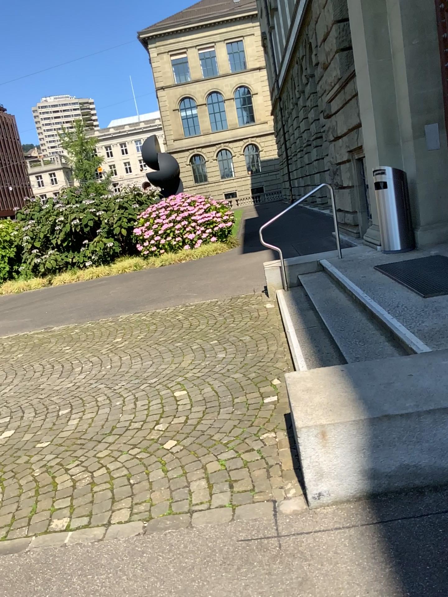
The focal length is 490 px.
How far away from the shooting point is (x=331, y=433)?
2.23 meters

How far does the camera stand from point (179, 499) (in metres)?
2.52

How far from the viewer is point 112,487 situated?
9.00ft

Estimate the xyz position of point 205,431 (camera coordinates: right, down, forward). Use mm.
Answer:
(-114, 905, 3205)

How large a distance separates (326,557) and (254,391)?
176 cm

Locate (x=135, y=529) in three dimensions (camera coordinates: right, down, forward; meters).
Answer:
(-0.42, 1.13, 2.36)

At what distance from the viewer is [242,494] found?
247 cm

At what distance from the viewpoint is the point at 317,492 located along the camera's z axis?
2.27 metres

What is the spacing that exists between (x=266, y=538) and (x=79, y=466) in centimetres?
139

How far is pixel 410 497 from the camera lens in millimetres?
2207

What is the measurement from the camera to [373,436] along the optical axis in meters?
2.23

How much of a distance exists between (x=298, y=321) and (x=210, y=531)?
283 centimetres

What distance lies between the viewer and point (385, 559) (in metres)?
1.88

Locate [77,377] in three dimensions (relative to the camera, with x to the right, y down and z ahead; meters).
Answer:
(-1.39, 0.82, 4.72)

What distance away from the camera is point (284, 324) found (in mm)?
4953

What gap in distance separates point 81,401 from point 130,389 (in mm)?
412

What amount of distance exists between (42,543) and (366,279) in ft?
11.7

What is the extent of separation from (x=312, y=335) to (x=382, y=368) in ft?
5.55
